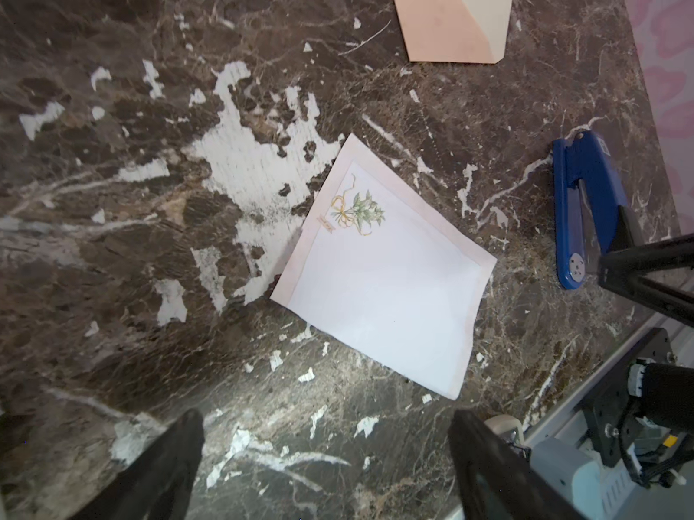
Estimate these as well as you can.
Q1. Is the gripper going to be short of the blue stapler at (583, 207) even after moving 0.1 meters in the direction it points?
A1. yes

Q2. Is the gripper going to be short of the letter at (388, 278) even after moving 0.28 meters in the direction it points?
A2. no

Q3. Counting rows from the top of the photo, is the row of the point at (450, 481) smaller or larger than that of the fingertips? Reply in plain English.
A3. The row number is larger for the point at (450, 481).

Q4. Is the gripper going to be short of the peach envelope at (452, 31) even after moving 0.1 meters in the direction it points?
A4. yes

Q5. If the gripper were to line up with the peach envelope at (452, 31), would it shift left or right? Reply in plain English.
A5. From the hand's current position, the peach envelope at (452, 31) is to the right.

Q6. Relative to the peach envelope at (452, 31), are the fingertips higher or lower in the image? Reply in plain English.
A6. The fingertips are lower in the image.

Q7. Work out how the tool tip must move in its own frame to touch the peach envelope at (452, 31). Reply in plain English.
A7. The hand-frame displacement from the fingertips to the peach envelope at (452, 31) is 4.8 inches to the right, 5.6 inches up and 10.4 inches forward.

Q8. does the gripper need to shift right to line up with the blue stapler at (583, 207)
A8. yes

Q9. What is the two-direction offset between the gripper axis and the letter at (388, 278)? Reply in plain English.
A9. To line the gripper up with the letter at (388, 278) in its own frame, it should move 1.9 inches to the right and 0.8 inches down.

